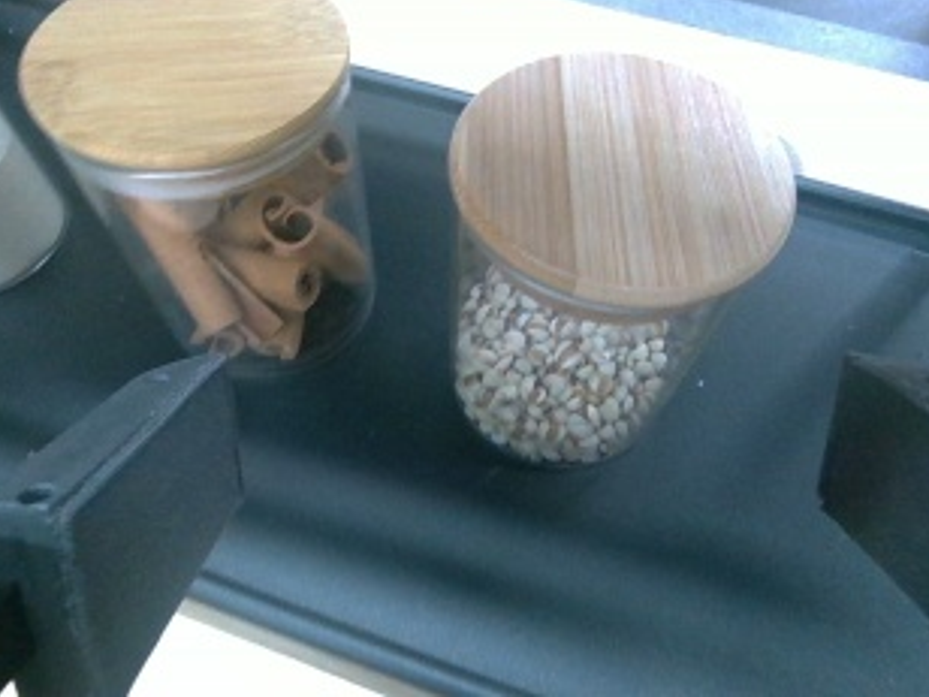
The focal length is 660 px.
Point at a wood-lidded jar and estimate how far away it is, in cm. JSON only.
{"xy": [622, 176], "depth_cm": 12.5}
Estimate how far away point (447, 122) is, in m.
0.256
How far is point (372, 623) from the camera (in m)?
0.160
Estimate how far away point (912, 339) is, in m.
0.211
